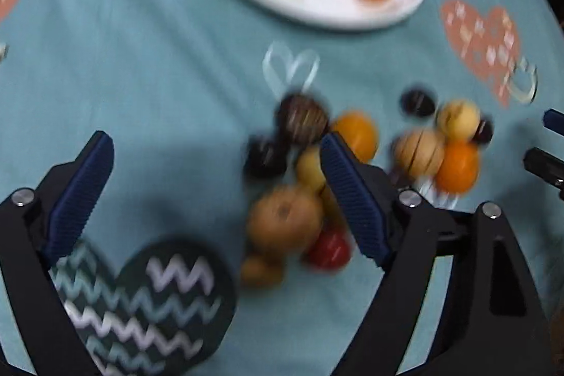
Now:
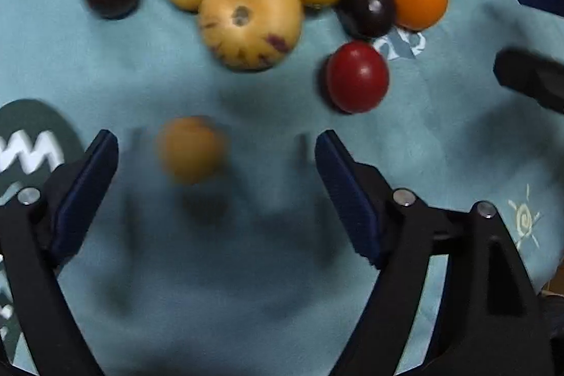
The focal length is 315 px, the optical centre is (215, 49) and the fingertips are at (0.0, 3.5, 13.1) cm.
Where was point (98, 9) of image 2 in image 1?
[252, 178]
